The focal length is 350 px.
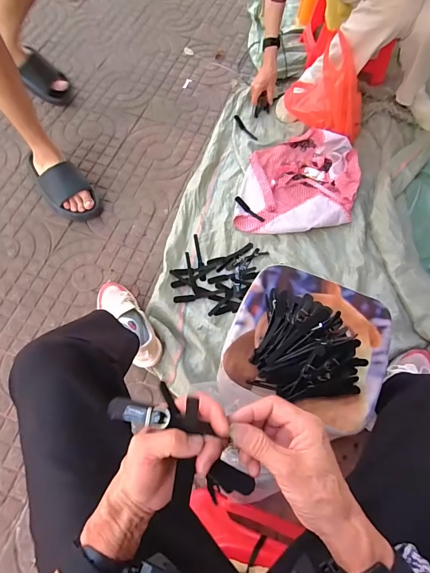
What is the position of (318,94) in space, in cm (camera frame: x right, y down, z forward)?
(34.0, -63.2, 115.6)

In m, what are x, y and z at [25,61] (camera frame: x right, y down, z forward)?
(-0.615, -0.731, 1.143)

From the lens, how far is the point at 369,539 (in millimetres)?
264

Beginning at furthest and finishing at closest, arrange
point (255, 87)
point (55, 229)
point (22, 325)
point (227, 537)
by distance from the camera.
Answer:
point (255, 87), point (55, 229), point (22, 325), point (227, 537)

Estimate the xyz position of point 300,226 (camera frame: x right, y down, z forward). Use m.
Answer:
(0.253, -0.178, 1.035)

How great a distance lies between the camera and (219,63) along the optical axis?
4.735 ft

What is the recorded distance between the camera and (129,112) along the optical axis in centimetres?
128.2

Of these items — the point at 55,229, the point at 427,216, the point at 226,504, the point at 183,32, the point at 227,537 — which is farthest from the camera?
the point at 183,32

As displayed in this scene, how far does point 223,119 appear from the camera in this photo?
4.115 ft

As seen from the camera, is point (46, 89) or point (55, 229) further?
point (46, 89)

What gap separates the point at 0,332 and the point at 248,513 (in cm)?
70.3

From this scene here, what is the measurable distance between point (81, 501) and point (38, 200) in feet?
3.064

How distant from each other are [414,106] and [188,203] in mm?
934

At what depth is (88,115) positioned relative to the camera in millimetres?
1252

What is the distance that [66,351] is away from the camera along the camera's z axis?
1.383ft

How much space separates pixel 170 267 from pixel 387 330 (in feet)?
1.826

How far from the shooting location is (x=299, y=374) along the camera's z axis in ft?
1.814

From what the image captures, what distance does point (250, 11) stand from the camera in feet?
5.189

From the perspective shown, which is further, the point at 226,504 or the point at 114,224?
the point at 114,224

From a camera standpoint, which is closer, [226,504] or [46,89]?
[226,504]

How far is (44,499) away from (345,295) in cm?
55.5

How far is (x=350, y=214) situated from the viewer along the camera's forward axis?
108.2 centimetres

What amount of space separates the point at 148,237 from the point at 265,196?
0.380 meters
